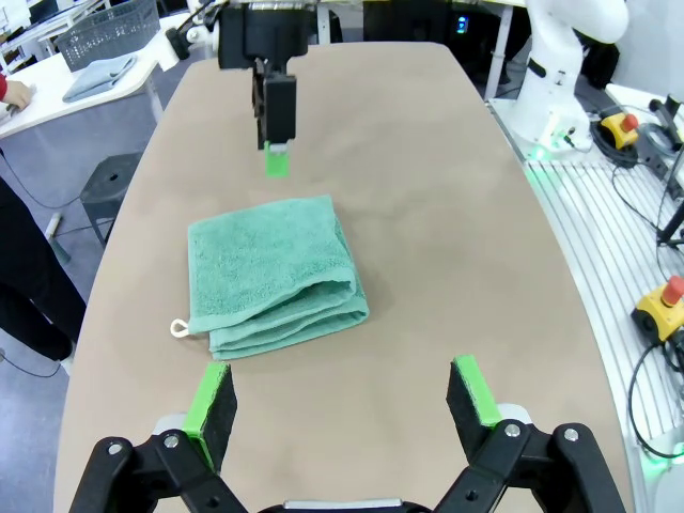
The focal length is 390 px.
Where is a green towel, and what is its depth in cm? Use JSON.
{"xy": [274, 278], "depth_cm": 39.7}
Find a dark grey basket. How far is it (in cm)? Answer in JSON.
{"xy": [112, 32], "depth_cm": 83.7}
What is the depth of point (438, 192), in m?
0.498
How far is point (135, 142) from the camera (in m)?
2.118
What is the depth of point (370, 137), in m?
0.571
